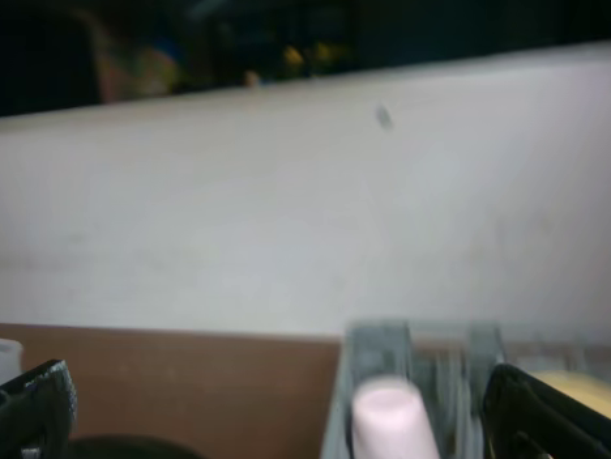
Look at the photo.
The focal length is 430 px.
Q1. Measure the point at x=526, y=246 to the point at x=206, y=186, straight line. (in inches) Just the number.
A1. 18.6

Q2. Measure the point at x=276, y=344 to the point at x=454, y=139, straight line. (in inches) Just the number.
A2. 15.8

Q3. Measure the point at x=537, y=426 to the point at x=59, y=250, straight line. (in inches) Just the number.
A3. 32.1

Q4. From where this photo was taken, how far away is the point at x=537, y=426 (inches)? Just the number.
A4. 3.1

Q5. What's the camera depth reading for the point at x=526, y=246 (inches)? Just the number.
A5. 23.9

